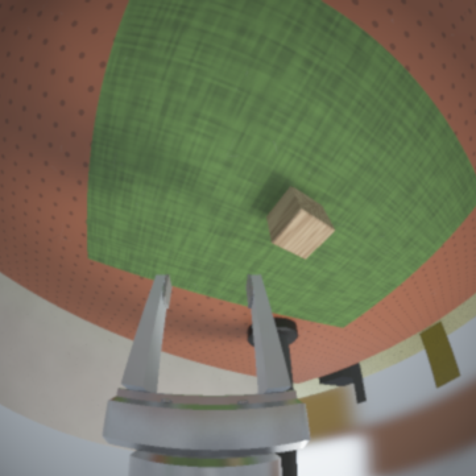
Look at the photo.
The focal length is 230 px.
1. For alignment with the block at (x=298, y=223), would you move the gripper left or right?
right
2. left/right distance from the fingertips to the spot at (x=284, y=56)
right: 2.1 in
3. State whether the spot at (x=406, y=114) appears left or right of the gripper.
right
4. From the wrist camera view, how far is the spot at (x=336, y=56) from the fingertips?
approximately 7.7 in
5. How much more must the gripper move forward for its fingers to be level with the block at (x=298, y=223)?
approximately 1.7 in
6. If the gripper moves 7.3 in in the direction it points, is it still short of the spot at (x=284, y=56), or not?
nope
7. Tool tip moves 6.9 in along its heading. Still short of the spot at (x=406, y=114) afterwards?
nope
